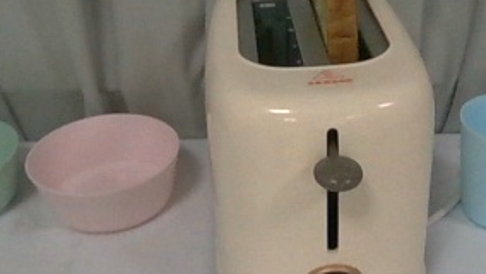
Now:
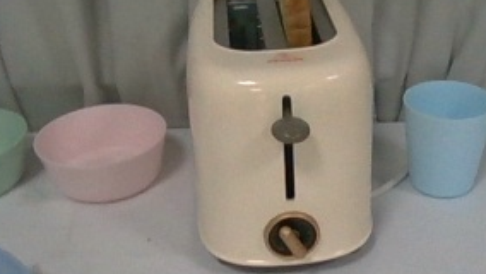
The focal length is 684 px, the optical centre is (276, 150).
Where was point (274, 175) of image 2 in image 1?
[314, 222]
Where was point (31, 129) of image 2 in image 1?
[25, 138]
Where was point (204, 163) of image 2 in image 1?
[227, 204]
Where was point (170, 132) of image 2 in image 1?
[183, 146]
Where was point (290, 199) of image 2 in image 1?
[332, 250]
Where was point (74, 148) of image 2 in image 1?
[72, 165]
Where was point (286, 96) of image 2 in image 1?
[332, 130]
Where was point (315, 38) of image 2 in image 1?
[363, 50]
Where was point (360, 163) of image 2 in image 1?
[417, 205]
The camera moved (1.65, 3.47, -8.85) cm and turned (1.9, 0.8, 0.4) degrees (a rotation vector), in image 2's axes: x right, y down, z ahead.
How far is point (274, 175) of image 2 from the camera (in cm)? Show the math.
Match in image 1: (314, 222)
Lens distortion: small
With the camera's turn undone = (314, 222) rotated by (-1.9, -0.8, -0.4) degrees = (305, 245)
Disparity in y = 245 - 175 = 70 px
Pixels from centre = 245 - 150 = 95 px
Depth = (focal length · move down - pixels from centre · move ahead) / disparity = (684 · 3.47 - 95 · (-8.85)) / 70 = (2373.48 - (-840.75)) / 70 = 3214.23 / 70 = 45.9 cm
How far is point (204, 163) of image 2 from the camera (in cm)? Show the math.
Match in image 1: (227, 204)
Lens distortion: small
With the camera's turn undone = (227, 204) rotated by (-1.9, -0.8, -0.4) degrees = (218, 227)
Disparity in y = 227 - 163 = 64 px
Pixels from centre = 227 - 150 = 77 px
Depth = (focal length · move down - pixels from centre · move ahead) / disparity = (684 · 3.47 - 77 · (-8.85)) / 64 = (2373.48 - (-681.45)) / 64 = 3054.93 / 64 = 47.7 cm
